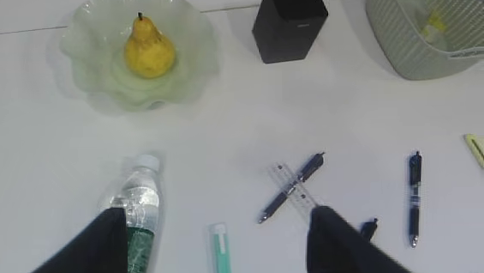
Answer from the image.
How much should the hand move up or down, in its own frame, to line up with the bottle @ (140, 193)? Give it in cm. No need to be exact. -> 18 centimeters down.
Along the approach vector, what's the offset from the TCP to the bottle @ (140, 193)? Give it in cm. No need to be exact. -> Approx. 34 centimeters.
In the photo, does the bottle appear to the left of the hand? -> yes
